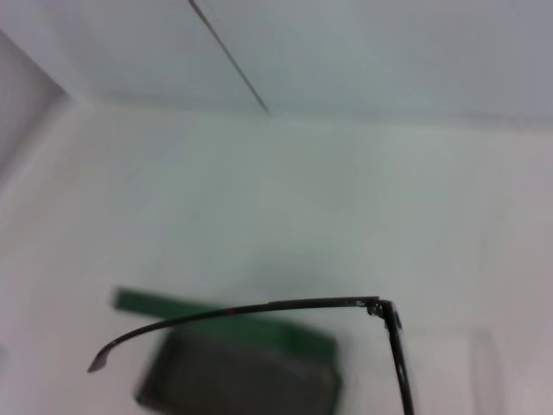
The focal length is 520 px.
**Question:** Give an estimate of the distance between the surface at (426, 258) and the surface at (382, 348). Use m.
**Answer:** ~0.076 m

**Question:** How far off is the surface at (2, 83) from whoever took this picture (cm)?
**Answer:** ~71.0 cm

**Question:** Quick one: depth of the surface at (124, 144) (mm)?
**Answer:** ~703 mm

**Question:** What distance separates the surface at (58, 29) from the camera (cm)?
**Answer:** ~61.9 cm

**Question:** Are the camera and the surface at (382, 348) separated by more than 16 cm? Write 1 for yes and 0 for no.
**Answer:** 1

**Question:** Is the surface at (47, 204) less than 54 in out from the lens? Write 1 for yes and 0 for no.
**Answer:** 1

